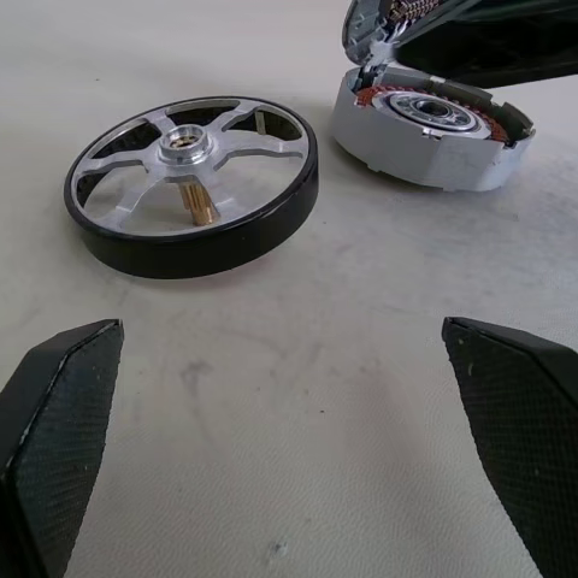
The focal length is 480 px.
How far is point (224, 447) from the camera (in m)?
0.120
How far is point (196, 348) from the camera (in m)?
0.142
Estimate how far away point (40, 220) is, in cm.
18.9
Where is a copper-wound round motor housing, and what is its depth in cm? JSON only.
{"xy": [428, 131], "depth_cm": 19.1}
